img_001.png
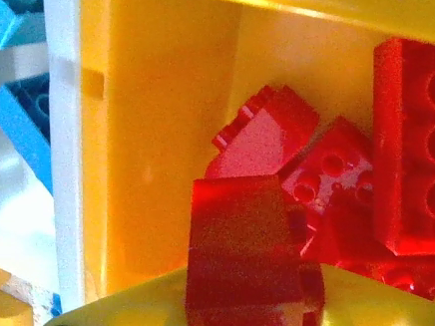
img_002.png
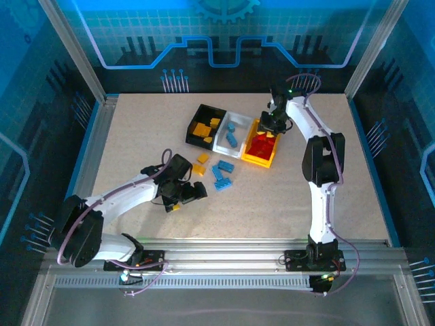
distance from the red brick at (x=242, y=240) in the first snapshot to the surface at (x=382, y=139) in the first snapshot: 6 centimeters
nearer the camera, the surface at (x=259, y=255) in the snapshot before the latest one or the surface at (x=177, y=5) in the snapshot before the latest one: the surface at (x=259, y=255) in the snapshot before the latest one
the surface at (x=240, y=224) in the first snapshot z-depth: 8 centimeters
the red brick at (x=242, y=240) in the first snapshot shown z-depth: 8 centimeters
